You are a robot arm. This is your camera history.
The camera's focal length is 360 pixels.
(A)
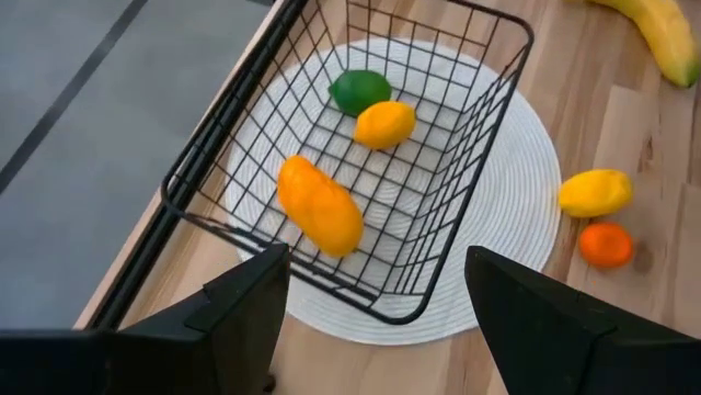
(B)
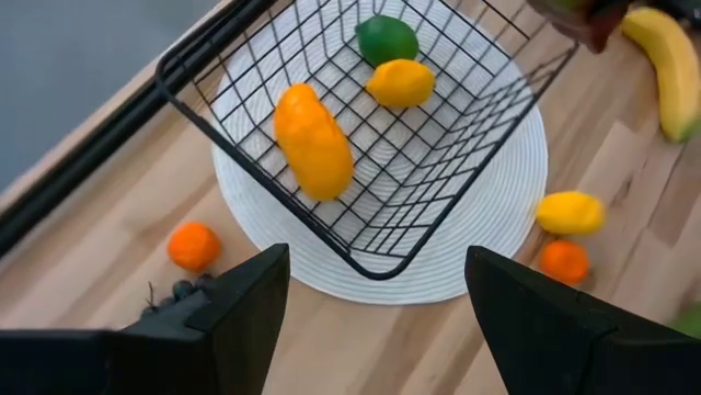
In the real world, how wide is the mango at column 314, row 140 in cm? 5.8 cm
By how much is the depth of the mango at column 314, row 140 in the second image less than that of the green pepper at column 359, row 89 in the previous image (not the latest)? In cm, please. 7.6 cm
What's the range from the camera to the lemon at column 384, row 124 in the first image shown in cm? 36.7 cm
